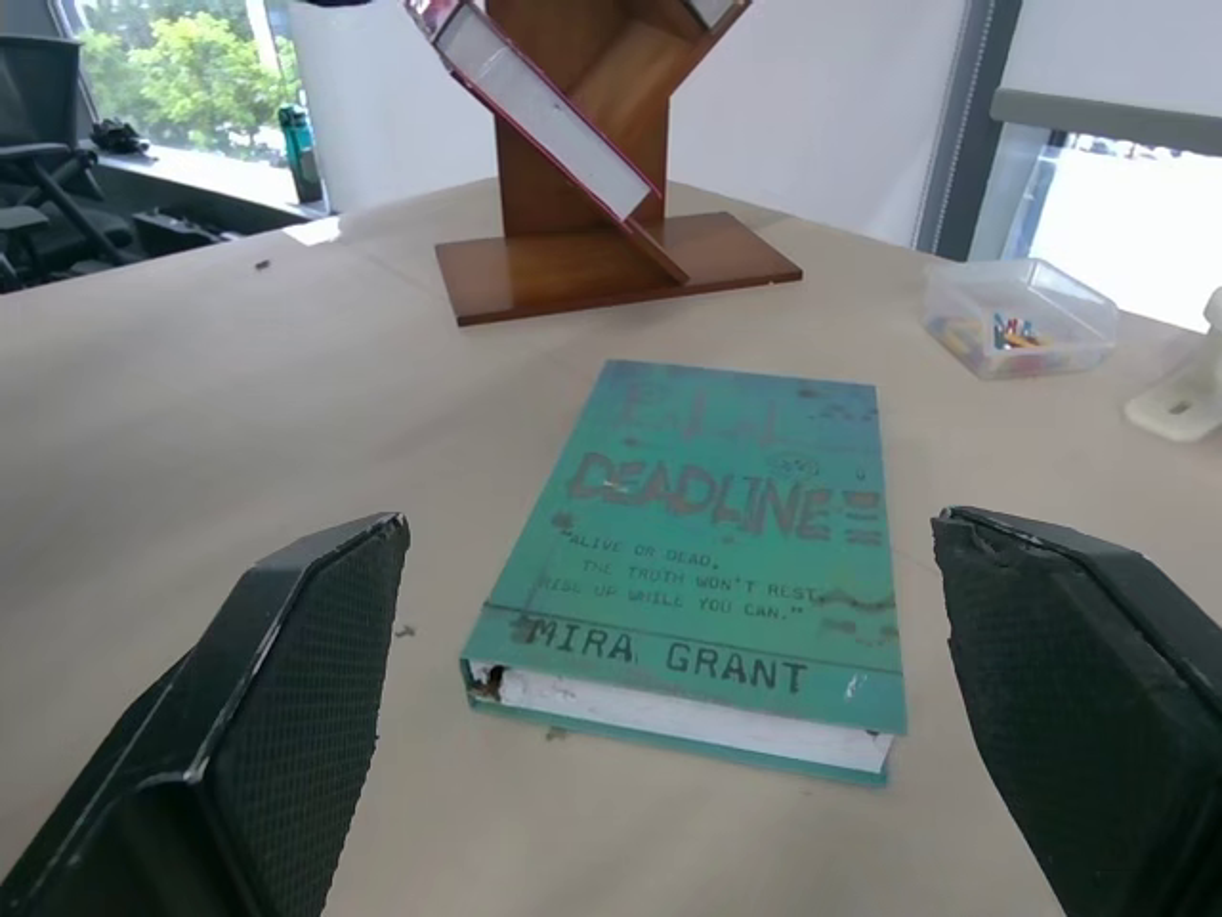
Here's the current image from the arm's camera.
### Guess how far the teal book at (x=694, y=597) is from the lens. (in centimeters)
29.3 cm

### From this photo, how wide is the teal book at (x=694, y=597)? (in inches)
6.0 in

